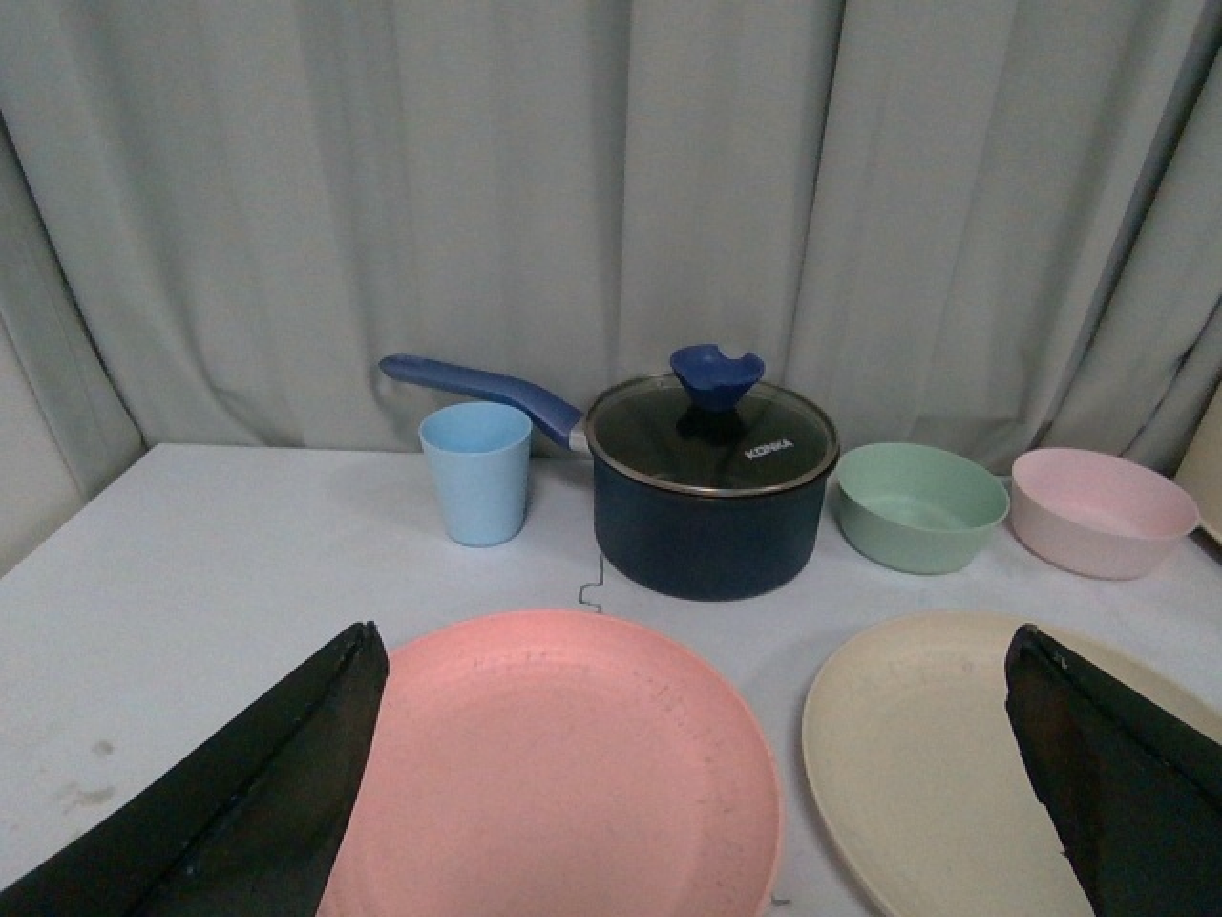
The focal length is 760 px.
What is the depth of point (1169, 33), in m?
0.445
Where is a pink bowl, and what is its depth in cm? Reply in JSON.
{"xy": [1079, 495], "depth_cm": 60.6}
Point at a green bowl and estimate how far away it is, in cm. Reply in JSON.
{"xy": [919, 507], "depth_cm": 59.9}
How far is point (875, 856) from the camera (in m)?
0.343
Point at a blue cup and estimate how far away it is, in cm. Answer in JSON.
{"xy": [472, 459], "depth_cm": 49.7}
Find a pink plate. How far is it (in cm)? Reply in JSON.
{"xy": [566, 765], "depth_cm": 38.7}
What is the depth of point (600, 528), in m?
0.536
